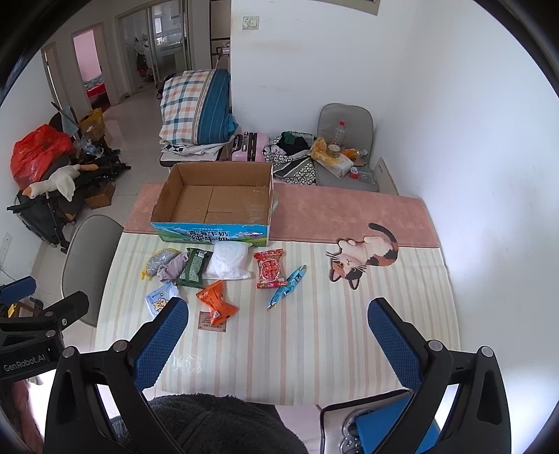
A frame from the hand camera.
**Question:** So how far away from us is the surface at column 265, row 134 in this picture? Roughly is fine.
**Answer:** The depth is 1.31m.

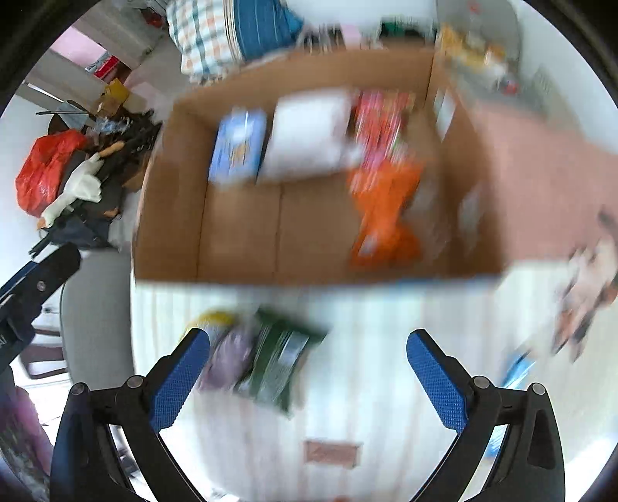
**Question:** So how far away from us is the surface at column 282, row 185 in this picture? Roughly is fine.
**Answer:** The depth is 0.28m.

